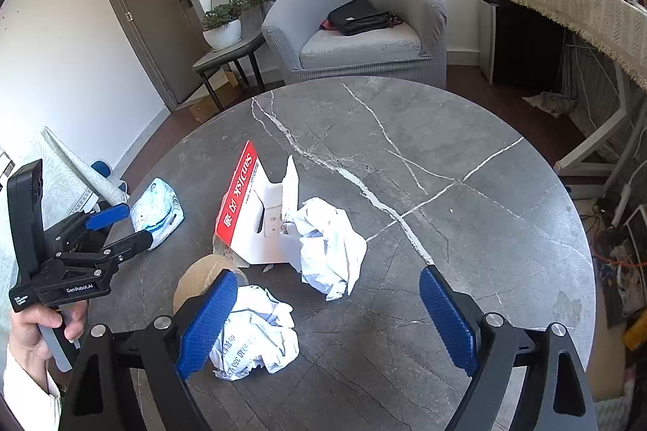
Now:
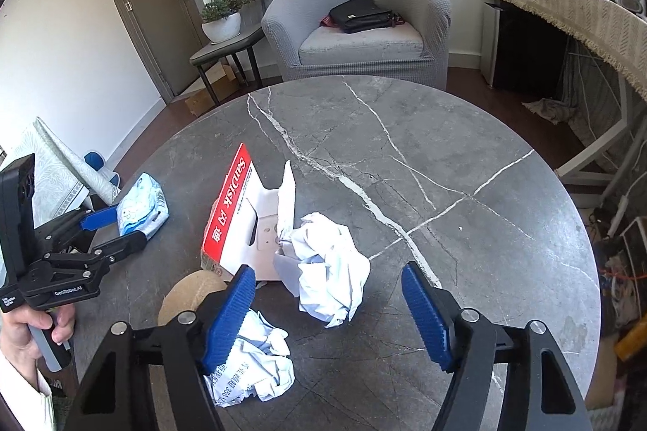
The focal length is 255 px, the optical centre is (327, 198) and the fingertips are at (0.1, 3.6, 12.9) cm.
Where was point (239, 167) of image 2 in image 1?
[247, 161]
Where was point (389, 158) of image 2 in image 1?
[383, 150]
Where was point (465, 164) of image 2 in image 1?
[455, 153]
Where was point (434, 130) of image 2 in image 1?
[425, 124]
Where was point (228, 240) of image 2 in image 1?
[237, 226]
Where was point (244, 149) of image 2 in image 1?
[251, 145]
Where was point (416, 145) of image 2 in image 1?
[408, 138]
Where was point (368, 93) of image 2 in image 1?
[364, 93]
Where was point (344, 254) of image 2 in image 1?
[341, 230]
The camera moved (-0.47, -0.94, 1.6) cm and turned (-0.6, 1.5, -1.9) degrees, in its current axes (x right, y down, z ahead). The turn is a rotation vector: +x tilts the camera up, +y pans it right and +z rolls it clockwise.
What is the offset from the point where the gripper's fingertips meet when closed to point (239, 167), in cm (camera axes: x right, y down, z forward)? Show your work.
Same point in image 1: (247, 161)
Lens distortion: small
With the camera's turn undone = (247, 161) rotated by (0.6, -1.5, 1.9) degrees = (241, 155)
Disparity in y = 155 − 167 = -12 px
Pixels from centre = 155 − 198 = -43 px
Depth = (focal length × move down − pixels from centre × move ahead) ÷ disparity = (255 × (-0.94) − (-43) × 1.6) ÷ (-12) = (-239.7 − (-68.8)) ÷ (-12) = -170.9 ÷ (-12) = 14.2 cm
Right of the camera ≈ -5.1 cm
Down from the camera ≈ -1.8 cm
Offset = (right, down, depth) − fingertips = (-5.1, -1.8, 14.2) − (0.1, 3.6, 12.9) = (-5.2, -5.4, 1.3) cm
Would closing now pinch that exact spot? no
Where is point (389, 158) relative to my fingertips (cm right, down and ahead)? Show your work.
Same point in image 1: (383, 150)
Lens distortion: small
With the camera's turn undone = (383, 150) rotated by (0.6, -1.5, 1.9) degrees = (378, 149)
Disparity in x = 378 − 389 = -11 px
Pixels from centre = 378 − 327 = 51 px
Depth = (focal length × move right − pixels from centre × move ahead) ÷ disparity = (255 × (-0.47) − 51 × 1.6) ÷ (-11) = (-119.85 − 81.6) ÷ (-11) = -201.45 ÷ (-11) = 18.3 cm
Right of the camera ≈ 4.6 cm
Down from the camera ≈ -3.0 cm
Offset = (right, down, depth) − fingertips = (4.6, -3.0, 18.3) − (0.1, 3.6, 12.9) = (4.5, -6.6, 5.4) cm
Would closing now pinch that exact spot? no
